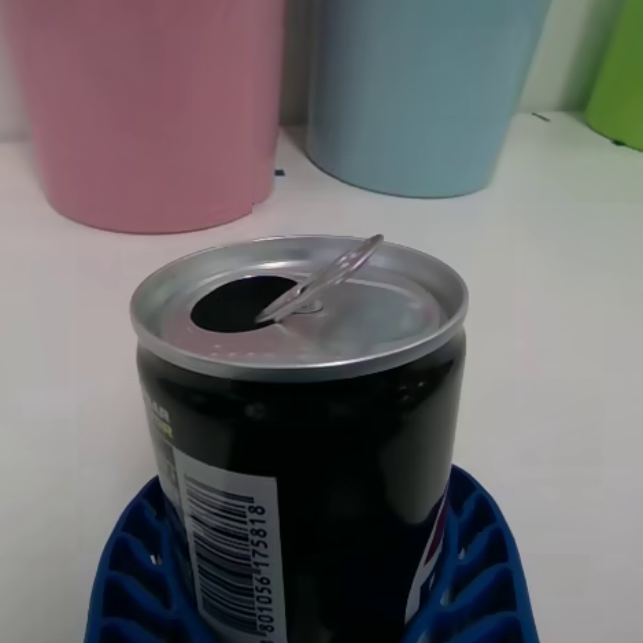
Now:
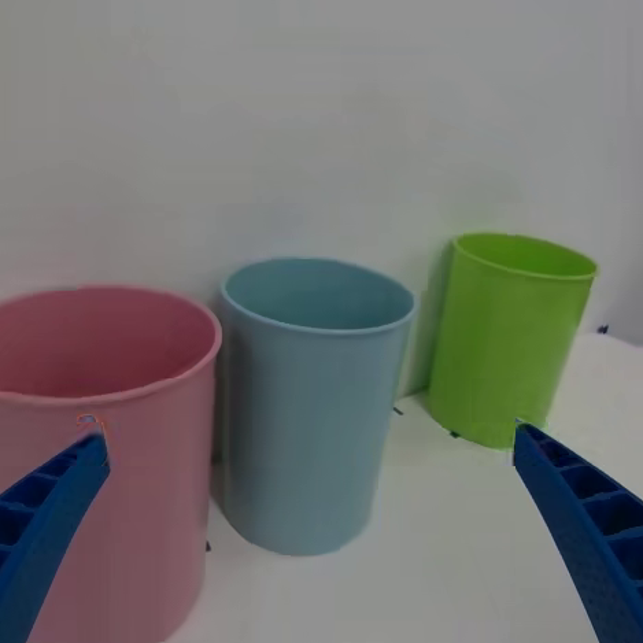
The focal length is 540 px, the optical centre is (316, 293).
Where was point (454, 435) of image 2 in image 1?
[617, 143]
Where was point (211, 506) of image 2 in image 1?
[293, 148]
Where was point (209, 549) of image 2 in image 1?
[281, 174]
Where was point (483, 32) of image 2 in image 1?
out of view
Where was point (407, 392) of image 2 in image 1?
[558, 107]
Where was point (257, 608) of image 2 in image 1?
[328, 221]
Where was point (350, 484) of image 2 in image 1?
[472, 96]
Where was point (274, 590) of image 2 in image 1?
[353, 214]
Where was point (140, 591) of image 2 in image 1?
[176, 123]
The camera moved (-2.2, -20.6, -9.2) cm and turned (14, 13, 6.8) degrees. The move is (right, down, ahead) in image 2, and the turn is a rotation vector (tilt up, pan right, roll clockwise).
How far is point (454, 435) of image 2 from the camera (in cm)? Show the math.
Match in image 1: (617, 143)
Lens distortion: small
Without the rotation = (617, 143) rotated by (-14, -13, -6.8) degrees = (454, 262)
Shift in y = 262 - 435 = -173 px
Pixels from centre = 262 - 293 = -31 px
Depth = (focal length * move down - pixels from centre * move ahead) / shift = (540 * (-20.6) - (-31) * (-9.2)) / (-173) = (-11124 - 285.2) / (-173) = -11409.2 / (-173) = 65.9 cm
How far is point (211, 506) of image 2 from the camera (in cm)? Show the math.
Match in image 1: (293, 148)
Lens distortion: small
Without the rotation = (293, 148) rotated by (-14, -13, -6.8) degrees = (160, 292)
Shift in y = 292 - 506 = -214 px
Pixels from centre = 292 - 293 = -1 px
Depth = (focal length * move down - pixels from centre * move ahead) / shift = (540 * (-20.6) - (-1) * (-9.2)) / (-214) = (-11124 - 9.2) / (-214) = -11133.2 / (-214) = 52.0 cm
